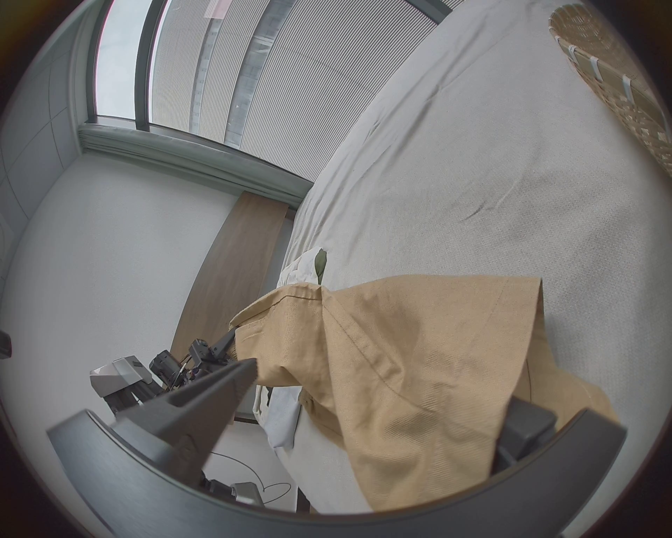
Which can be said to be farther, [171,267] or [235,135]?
[235,135]

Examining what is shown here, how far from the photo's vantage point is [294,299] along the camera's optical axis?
7.56 inches

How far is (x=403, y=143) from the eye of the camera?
31.7cm

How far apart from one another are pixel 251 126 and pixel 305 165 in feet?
1.580

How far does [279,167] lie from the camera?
1.226 m

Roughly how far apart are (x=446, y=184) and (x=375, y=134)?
407 millimetres

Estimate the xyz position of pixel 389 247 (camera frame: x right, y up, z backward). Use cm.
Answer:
(8.3, 3.5, -27.5)

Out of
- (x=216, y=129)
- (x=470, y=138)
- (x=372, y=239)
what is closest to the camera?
(x=470, y=138)

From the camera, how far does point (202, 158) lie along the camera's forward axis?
0.963 meters

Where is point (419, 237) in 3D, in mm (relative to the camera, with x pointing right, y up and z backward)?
(109, 42, -221)

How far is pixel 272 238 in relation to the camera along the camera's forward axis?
121.9 centimetres

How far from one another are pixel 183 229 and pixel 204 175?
0.464 metres

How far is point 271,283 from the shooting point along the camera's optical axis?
1.146 metres

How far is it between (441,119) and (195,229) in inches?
54.80

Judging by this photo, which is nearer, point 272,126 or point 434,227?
point 434,227

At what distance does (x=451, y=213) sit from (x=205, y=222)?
4.631 ft

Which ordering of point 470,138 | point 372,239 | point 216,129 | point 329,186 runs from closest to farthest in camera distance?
point 470,138 → point 372,239 → point 329,186 → point 216,129

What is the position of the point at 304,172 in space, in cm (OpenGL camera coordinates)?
(-23.4, 73.1, -125.3)

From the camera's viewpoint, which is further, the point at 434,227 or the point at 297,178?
the point at 297,178

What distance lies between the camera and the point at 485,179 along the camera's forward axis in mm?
148

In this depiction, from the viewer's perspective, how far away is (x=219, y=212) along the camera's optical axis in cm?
117.9

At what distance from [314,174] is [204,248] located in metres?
0.938

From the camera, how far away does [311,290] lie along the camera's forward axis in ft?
0.626
